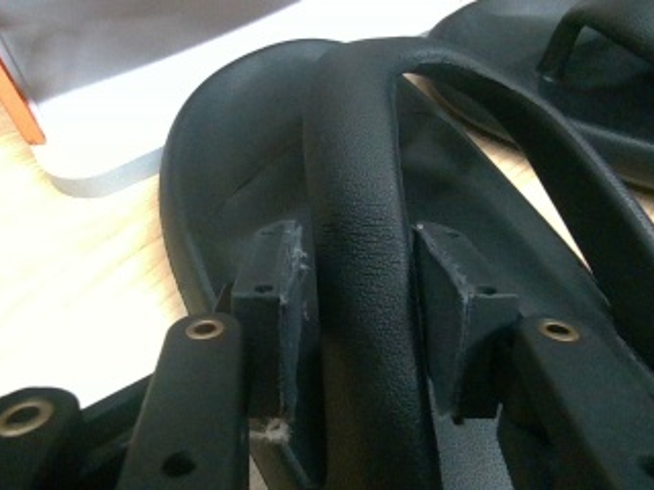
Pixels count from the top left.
What's the distance between the spot at pixel 612,192 and the white two-level stand at 135,92 in cm? Format: JSON
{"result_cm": 20.0}

Depth reading at the white two-level stand at 135,92 in cm? Format: JSON
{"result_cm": 20.4}

I'm wondering how far the spot at pixel 520,25 is from the spot at pixel 618,121. Use cm. Format: JSON
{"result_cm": 8.4}

Estimate the distance that separates the spot at pixel 139,160 and the spot at pixel 581,435. Use cm. Format: JSON
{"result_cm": 17.5}

Tell me the distance from the camera to the spot at pixel 520,25. Use cm. Format: JSON
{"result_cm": 23.5}

What is the depth separation between the spot at pixel 612,192 and the spot at pixel 618,121, the farther of the two in cm? Format: JSON
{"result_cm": 3.4}

Work out how far the spot at pixel 293,129 is from the camera's viewpoint. Use cm. Format: JSON
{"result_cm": 19.0}

Need depth of the spot at pixel 197,329 from the camera. Use cm. Format: JSON
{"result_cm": 7.2}

